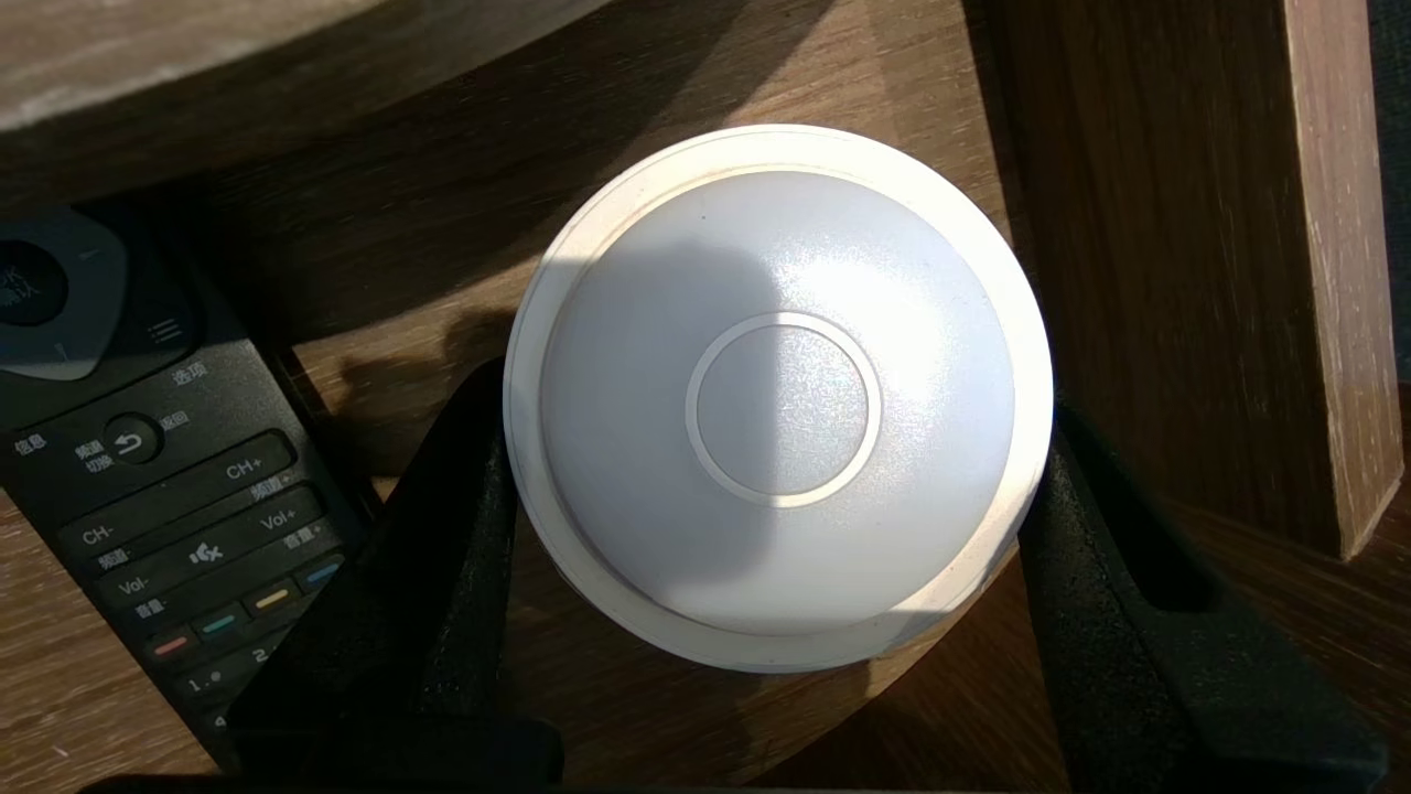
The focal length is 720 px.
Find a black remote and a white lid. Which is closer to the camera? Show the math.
Black remote: at (179, 494), depth ≈ 12.9 cm
White lid: at (781, 382), depth ≈ 8.8 cm
Comparison: 8.8 < 12.9
Answer: white lid
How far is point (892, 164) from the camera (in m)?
0.090
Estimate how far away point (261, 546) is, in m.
0.134
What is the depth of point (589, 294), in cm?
8.9
